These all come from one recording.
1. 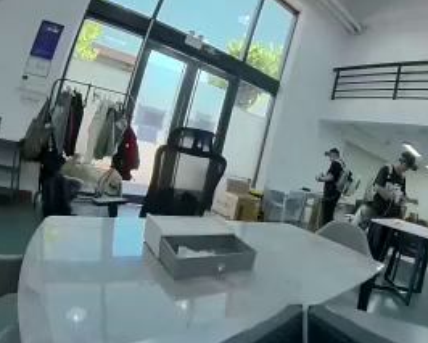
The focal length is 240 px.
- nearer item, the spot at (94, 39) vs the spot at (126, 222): The spot at (126, 222)
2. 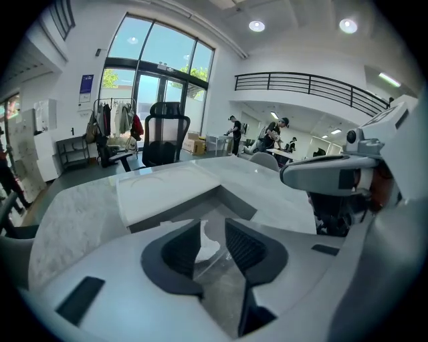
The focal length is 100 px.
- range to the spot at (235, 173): 0.56 m
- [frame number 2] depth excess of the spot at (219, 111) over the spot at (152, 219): 3.69 m
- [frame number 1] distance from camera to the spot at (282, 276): 0.64 m
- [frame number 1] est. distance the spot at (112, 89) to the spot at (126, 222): 3.10 m
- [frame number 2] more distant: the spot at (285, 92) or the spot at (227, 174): The spot at (285, 92)
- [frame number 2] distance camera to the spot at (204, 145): 3.66 m
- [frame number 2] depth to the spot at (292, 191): 0.44 m
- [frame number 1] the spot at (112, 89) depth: 3.46 m
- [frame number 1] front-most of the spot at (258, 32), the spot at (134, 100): The spot at (134, 100)
